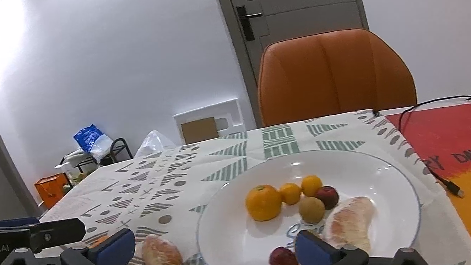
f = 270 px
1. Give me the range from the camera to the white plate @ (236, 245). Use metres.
0.248 m.
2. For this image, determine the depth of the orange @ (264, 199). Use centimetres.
Close to 26.4 cm.
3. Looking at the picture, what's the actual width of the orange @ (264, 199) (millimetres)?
roughly 37 mm
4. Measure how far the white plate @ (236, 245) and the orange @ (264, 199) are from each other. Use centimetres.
It's about 5.4 cm.
